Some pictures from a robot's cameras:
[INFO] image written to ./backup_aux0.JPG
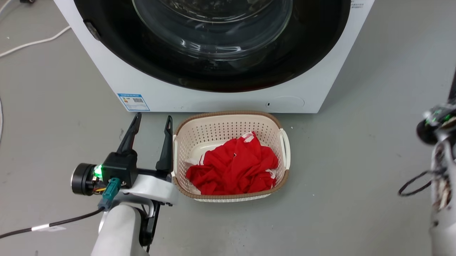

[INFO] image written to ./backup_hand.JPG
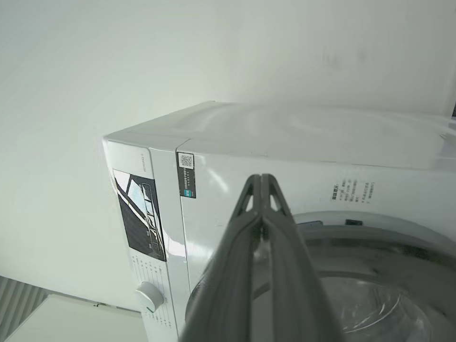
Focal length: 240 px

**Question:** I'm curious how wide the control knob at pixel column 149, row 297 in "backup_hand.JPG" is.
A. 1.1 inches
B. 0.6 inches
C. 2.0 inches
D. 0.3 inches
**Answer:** C

